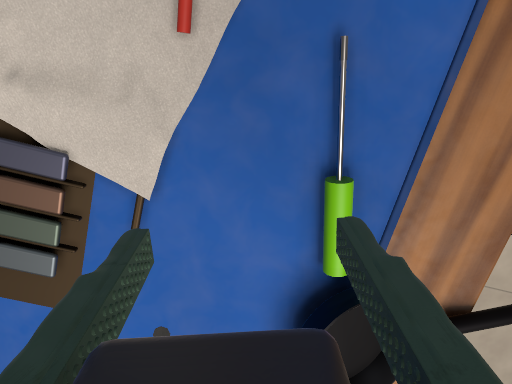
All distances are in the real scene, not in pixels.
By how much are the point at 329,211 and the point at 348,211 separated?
0.02 m

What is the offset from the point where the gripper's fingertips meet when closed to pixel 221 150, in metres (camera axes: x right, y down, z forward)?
(-0.029, -0.062, 0.207)

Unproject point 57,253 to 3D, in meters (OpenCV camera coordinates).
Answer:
(-0.212, 0.066, 0.406)

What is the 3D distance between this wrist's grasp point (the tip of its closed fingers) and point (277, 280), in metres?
0.27

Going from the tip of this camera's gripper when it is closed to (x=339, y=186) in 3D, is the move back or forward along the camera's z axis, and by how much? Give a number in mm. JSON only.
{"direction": "forward", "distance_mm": 192}

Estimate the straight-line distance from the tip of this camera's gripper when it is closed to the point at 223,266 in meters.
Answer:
0.26

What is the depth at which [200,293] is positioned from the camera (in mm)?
425

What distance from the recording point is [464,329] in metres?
0.43

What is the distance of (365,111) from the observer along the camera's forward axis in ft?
1.20

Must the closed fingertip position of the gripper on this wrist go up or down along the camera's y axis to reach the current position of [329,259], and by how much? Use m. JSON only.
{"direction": "down", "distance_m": 0.048}

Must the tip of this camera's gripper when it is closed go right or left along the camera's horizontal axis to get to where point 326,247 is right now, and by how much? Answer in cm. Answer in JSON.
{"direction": "right", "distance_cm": 7.7}

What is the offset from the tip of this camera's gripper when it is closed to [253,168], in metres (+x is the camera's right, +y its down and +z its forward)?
(0.003, -0.045, 0.213)

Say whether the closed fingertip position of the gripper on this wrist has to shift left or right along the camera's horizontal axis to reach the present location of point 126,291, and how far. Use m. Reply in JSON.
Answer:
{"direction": "left", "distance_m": 0.039}

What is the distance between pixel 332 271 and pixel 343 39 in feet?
0.73

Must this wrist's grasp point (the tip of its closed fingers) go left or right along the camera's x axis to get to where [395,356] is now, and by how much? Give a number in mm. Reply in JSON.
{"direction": "right", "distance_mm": 41}

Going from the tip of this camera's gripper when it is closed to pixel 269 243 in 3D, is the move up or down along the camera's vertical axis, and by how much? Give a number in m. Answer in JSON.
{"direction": "down", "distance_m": 0.034}

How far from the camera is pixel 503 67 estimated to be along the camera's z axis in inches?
14.47

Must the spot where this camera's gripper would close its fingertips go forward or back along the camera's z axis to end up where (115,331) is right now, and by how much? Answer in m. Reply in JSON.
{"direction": "back", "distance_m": 0.048}

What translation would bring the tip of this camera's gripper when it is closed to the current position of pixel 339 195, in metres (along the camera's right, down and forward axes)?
(0.085, -0.018, 0.195)
